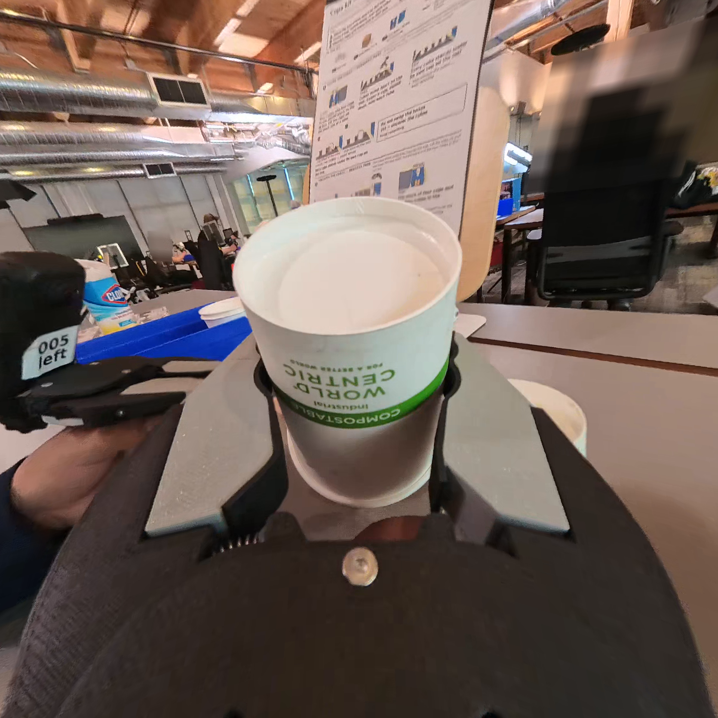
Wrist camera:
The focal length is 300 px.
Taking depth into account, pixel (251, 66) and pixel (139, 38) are 8 feet apart.
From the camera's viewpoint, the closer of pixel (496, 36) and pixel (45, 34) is pixel (45, 34).
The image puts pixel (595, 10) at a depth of 15 feet.
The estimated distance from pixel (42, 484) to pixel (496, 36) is 20 feet.
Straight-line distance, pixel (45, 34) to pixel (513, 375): 19 feet.
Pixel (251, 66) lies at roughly 16 feet from the camera.
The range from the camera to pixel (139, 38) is 10 feet.
